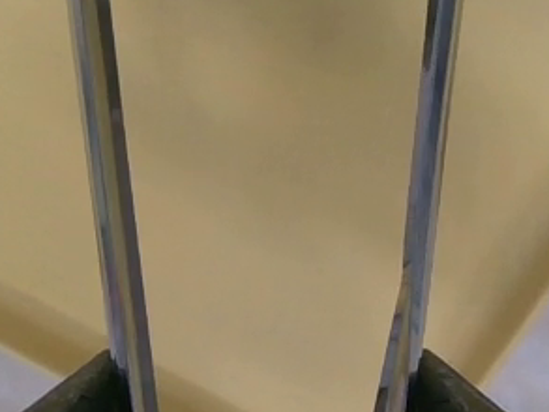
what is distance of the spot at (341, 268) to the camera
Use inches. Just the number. 8.4
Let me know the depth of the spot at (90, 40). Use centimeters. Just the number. 20.6
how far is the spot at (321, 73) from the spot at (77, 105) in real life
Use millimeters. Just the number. 64
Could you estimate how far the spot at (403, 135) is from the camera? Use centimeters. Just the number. 19.9
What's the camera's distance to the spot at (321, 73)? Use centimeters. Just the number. 19.8
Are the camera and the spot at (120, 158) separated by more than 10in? no
